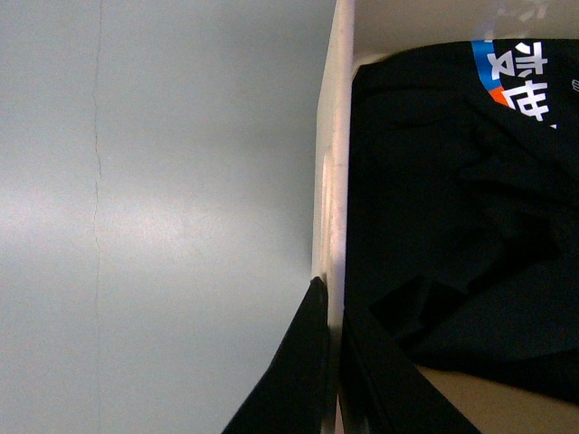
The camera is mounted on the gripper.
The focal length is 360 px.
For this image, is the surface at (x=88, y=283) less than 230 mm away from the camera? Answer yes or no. No.
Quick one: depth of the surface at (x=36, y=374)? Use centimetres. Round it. 34 cm.
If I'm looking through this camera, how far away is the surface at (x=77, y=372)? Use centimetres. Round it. 34 cm.
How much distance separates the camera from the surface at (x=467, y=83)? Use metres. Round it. 0.26 m.
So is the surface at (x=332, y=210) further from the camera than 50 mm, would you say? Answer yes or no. Yes.
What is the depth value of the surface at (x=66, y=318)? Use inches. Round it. 13 in.
